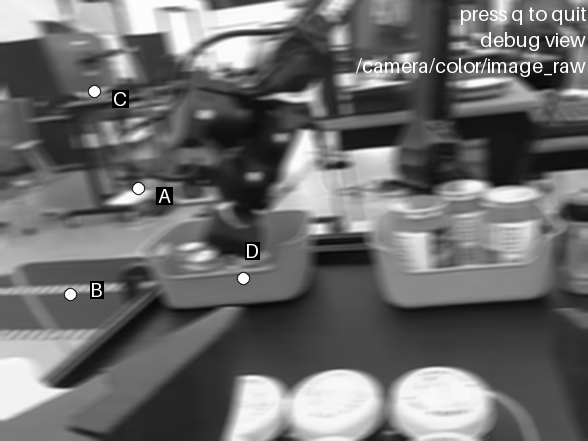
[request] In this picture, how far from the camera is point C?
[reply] 4.33m
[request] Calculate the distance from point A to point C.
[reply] 0.87m
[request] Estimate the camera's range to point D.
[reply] 0.61m
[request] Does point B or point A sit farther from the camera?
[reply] point A
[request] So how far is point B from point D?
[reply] 2.76m
